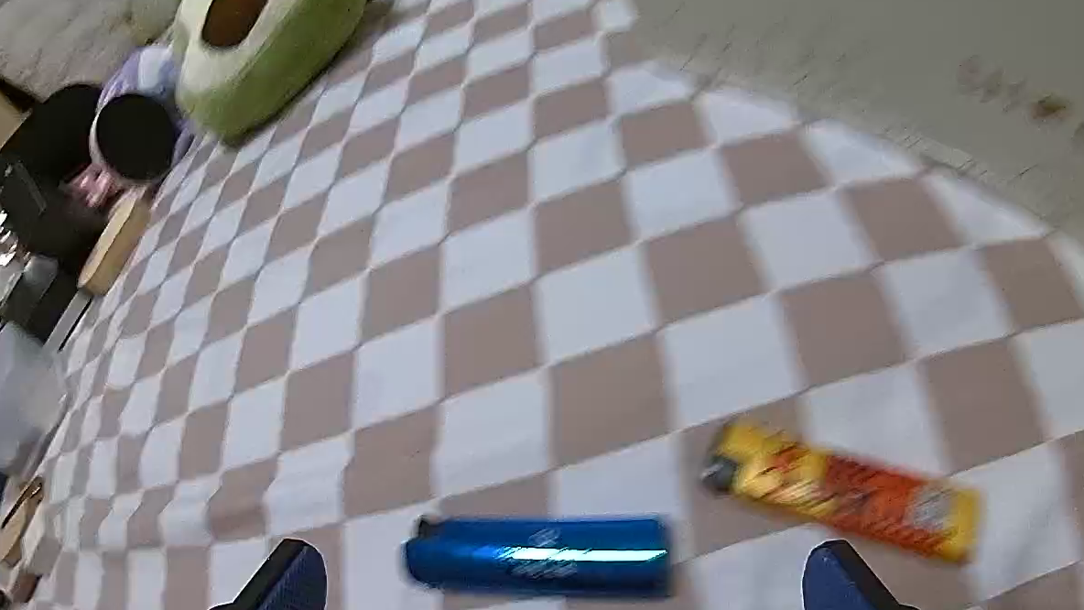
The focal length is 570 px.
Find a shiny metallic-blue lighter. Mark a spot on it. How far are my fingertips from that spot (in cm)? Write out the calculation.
Where the fingertips would meet: at (572, 538), depth ~ 12.9 cm
Shiny metallic-blue lighter: at (540, 557), depth ~ 15.2 cm
Forward = object depth - fingertip depth = 15.2 - 12.9 = 2.3 cm
Right of the fingertips ~ -0.9 cm
Down from the fingertips ~ 1.2 cm
Distance = sqrt(forward**2 + right**2 + down**2) = sqrt(2.3**2 + (-0.9)**2 + 1.2**2) = 2.7 cm
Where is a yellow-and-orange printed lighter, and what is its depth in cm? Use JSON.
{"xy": [842, 491], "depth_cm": 13.4}
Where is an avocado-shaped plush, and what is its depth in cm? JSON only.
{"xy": [265, 28], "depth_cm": 28.5}
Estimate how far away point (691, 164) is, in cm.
20.9
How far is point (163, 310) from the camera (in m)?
0.297
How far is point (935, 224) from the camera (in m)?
0.166
